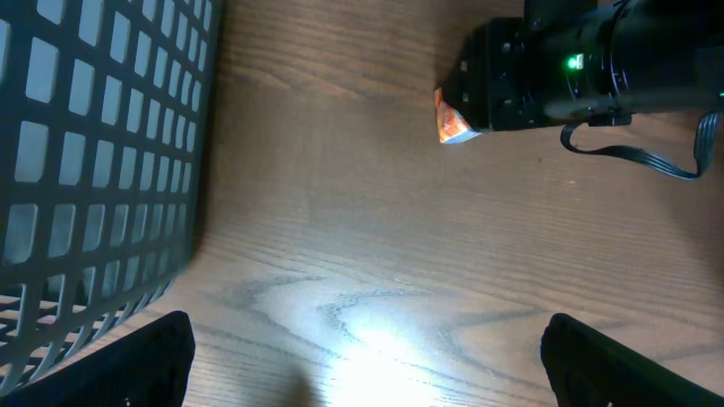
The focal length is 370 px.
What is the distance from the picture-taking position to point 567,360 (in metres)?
0.084

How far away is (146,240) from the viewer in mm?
266

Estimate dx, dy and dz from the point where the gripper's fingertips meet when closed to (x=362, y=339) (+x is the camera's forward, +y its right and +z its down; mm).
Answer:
(269, -1, 101)

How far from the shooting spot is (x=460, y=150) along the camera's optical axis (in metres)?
0.364

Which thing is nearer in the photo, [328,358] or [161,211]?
[161,211]

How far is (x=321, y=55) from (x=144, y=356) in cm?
34.5

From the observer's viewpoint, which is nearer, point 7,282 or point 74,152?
point 7,282

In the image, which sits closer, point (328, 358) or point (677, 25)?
point (677, 25)

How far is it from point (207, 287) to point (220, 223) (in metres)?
0.067

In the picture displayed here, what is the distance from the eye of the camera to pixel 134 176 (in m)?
0.237

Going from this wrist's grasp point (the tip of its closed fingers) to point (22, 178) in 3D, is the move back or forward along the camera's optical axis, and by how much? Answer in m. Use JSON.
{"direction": "forward", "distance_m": 0.059}

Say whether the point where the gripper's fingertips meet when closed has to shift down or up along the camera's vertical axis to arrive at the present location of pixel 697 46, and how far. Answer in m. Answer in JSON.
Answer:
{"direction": "up", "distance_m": 0.093}

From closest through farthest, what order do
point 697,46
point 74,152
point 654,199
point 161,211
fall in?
1. point 697,46
2. point 74,152
3. point 161,211
4. point 654,199

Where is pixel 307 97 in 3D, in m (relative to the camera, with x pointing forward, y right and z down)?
(0.371, -0.058, -0.108)

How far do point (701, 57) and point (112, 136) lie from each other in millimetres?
282

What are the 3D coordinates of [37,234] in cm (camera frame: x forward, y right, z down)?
(16.6, -14.9, 1.4)

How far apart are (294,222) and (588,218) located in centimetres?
29.0

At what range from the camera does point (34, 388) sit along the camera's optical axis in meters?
0.061

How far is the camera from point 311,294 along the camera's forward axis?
36.8cm

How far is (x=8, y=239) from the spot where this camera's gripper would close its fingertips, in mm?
158

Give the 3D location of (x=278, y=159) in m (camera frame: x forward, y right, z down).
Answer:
(0.371, -0.087, -0.045)

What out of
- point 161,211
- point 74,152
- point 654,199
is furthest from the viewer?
point 654,199

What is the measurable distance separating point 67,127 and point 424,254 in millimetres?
290

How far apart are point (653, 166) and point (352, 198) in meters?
0.295

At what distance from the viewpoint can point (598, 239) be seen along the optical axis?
35.7cm

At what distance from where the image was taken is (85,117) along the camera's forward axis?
186mm

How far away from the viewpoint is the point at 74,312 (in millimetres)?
197
